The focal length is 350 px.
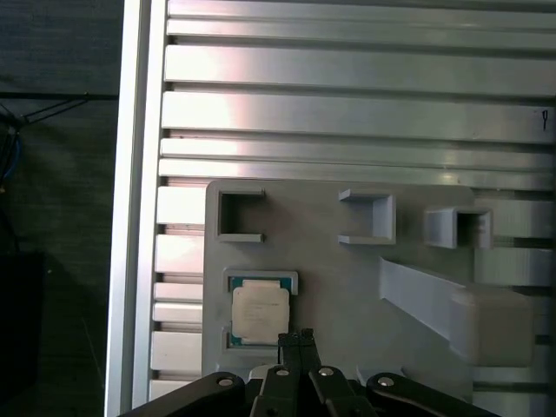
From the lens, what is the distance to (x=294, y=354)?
131 mm

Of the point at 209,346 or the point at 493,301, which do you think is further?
the point at 209,346

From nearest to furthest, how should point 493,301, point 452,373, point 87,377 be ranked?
point 493,301, point 452,373, point 87,377

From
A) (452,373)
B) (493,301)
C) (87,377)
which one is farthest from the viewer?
(87,377)

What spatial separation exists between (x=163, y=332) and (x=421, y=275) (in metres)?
0.205

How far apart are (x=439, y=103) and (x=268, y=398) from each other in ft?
0.915

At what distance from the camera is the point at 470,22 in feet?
0.943

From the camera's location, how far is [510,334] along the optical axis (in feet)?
0.447

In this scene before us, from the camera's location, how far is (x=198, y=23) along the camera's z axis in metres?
0.289

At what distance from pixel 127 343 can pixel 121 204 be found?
4.55 inches

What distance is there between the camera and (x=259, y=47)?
29.0 cm

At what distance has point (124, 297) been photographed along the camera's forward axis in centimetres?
28.4

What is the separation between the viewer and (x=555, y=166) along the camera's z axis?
0.933 ft

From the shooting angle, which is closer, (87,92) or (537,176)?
(537,176)

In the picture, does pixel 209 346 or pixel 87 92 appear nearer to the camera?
pixel 209 346

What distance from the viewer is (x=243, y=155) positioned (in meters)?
0.287

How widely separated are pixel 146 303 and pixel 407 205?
0.750 feet

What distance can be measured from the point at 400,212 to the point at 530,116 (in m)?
0.138

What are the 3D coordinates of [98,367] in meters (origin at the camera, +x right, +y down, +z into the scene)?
(-0.584, 0.509, 1.122)

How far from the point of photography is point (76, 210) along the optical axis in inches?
45.18

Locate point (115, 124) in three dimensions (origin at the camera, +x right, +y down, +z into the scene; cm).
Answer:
(-54.5, -29.6, 115.9)

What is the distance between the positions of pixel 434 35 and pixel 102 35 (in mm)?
1232

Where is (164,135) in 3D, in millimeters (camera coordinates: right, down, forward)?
(-94, -64, 290)
